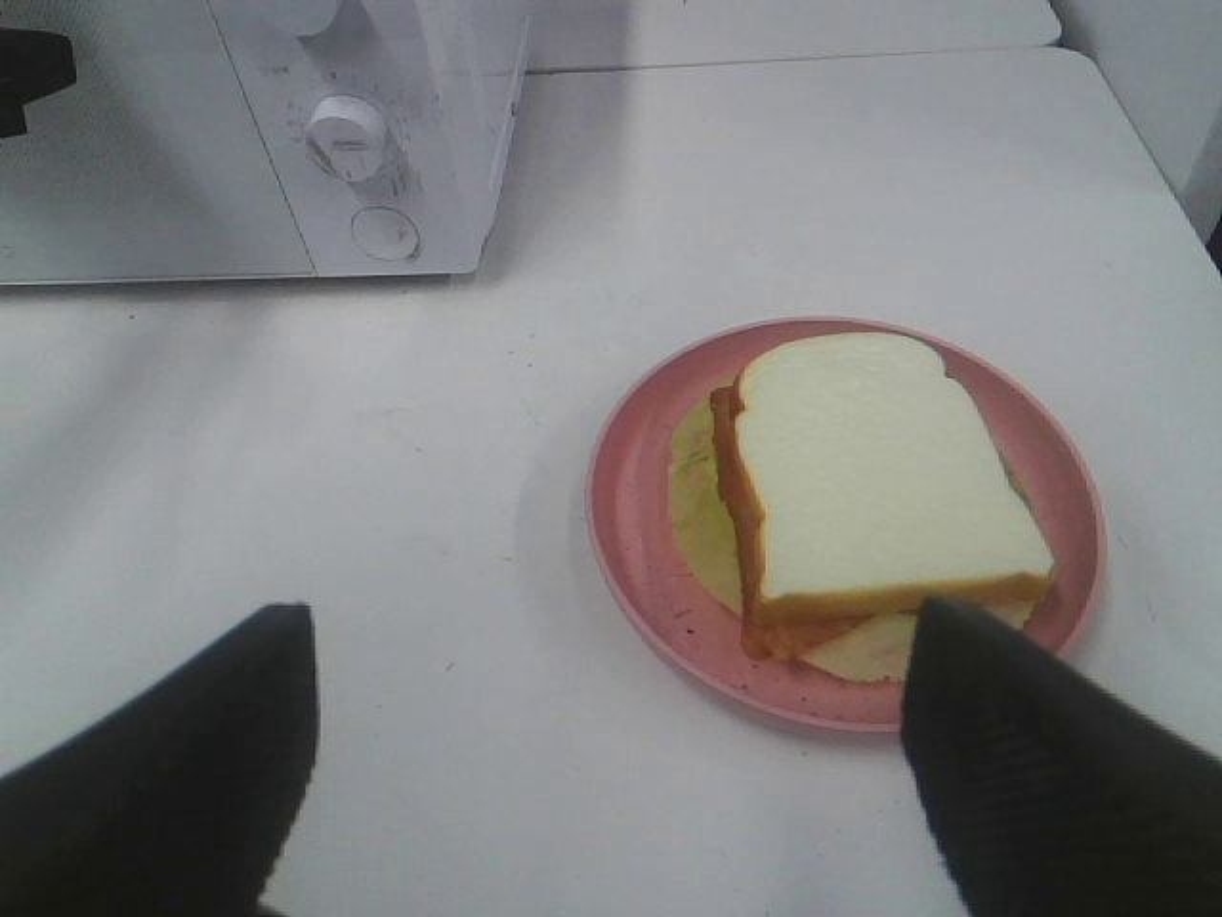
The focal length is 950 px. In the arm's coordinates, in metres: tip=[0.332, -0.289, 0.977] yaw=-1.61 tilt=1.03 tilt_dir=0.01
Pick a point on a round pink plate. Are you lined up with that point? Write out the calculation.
Round pink plate: pixel (640, 501)
Going straight down, the gripper lands: below the image
Gap right in the image ≈ 0.000 m
Gap up in the image ≈ 0.186 m
Image right, in the arm's axes = (cos(yaw), sin(yaw)) = (cos(-1.61), sin(-1.61)) = (-0.039, -0.999)
Image up, in the arm's axes = (-sin(yaw), cos(yaw)) = (0.999, -0.039)
Move = gap right × image right + gap up × image up = 0.000 × (-0.039, -0.999) + 0.186 × (0.999, -0.039) = (0.186, -0.007) m
New position = tip + move = (0.332, -0.289) + (0.186, -0.007) = (0.518, -0.296) m
Distance to move = √(0.186² + (-0.007)²) = 0.186 m
Lined up (within 0.02 m)? 0.186 ≥ 0.02, so no
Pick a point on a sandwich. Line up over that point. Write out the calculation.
Sandwich: pixel (869, 480)
Going straight down, the gripper lands: below the image
Gap right in the image ≈ 0.091 m
Gap up in the image ≈ 0.162 m
Image right, in the arm's axes = (cos(yaw), sin(yaw)) = (cos(-1.61), sin(-1.61)) = (-0.039, -0.999)
Image up, in the arm's axes = (-sin(yaw), cos(yaw)) = (0.999, -0.039)
Move = gap right × image right + gap up × image up = 0.091 × (-0.039, -0.999) + 0.162 × (0.999, -0.039) = (0.158, -0.097) m
New position = tip + move = (0.332, -0.289) + (0.158, -0.097) = (0.490, -0.386) m
Distance to move = √(0.158² + (-0.097)²) = 0.185 m
Lined up before moving (within 0.02 m)? 0.185 ≥ 0.02, so no
